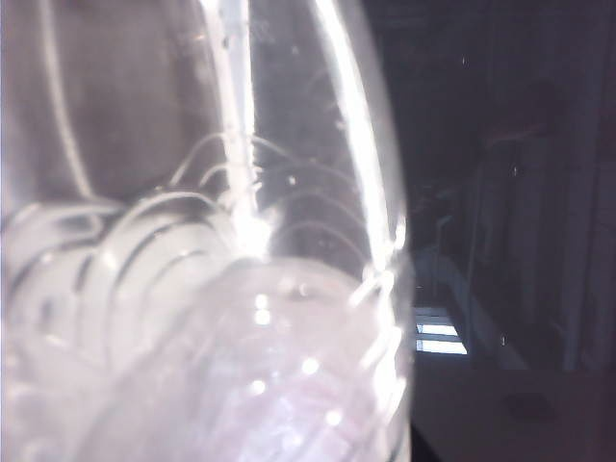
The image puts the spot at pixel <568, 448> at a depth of 50.0 cm.
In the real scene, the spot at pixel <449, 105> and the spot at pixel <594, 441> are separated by 41.5 cm, point to point.
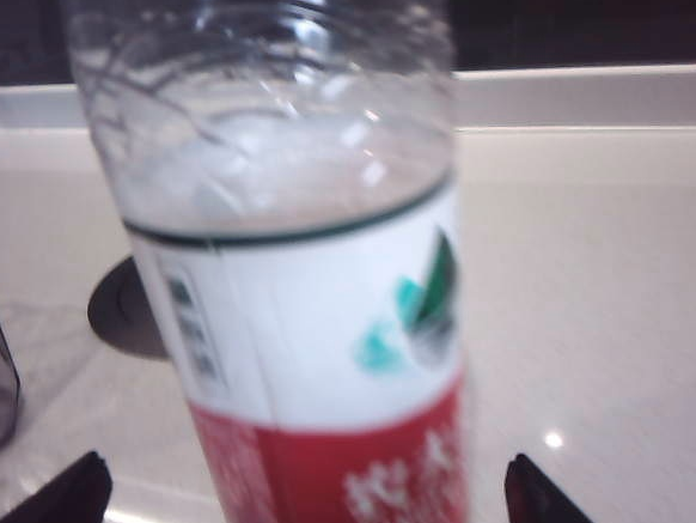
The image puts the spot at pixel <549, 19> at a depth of 50.6 cm.
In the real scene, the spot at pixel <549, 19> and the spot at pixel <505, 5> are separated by 4.3 cm, point to point.
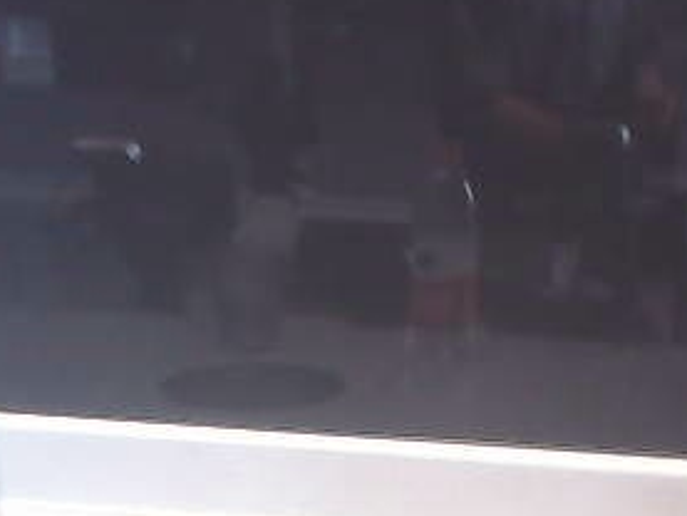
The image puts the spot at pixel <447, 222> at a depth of 67.2 cm.
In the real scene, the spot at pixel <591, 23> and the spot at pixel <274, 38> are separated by 18.2 cm, point to point.
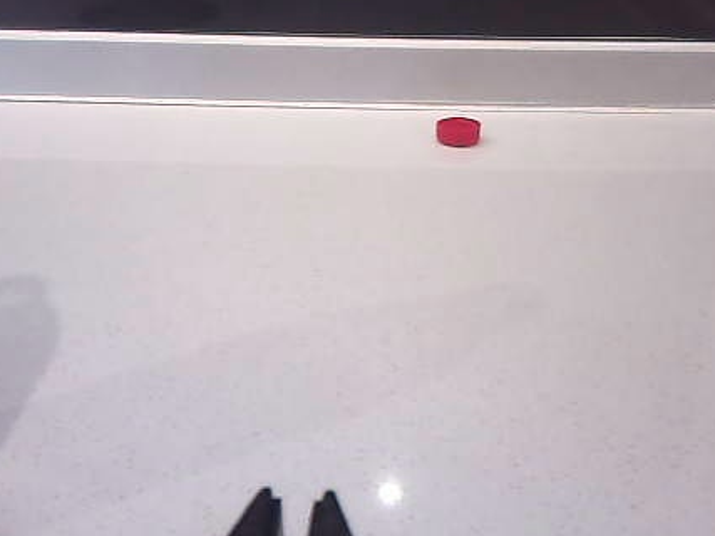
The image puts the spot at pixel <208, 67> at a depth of 62.6 cm.
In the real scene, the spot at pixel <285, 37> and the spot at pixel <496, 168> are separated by 22.2 cm, point to point.
